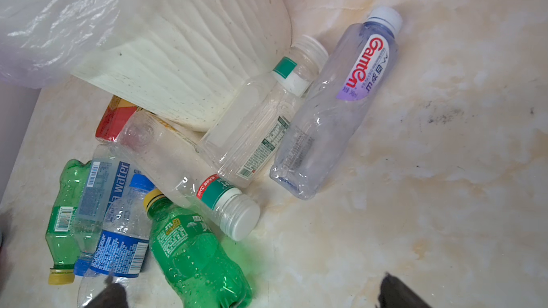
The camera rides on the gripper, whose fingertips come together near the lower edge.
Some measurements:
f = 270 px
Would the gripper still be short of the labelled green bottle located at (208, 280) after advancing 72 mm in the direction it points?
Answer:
Yes
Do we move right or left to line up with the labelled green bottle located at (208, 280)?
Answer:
From what I can see, left.
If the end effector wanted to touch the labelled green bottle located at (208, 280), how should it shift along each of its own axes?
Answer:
Move 42 mm to the left, 124 mm down and 102 mm forward.
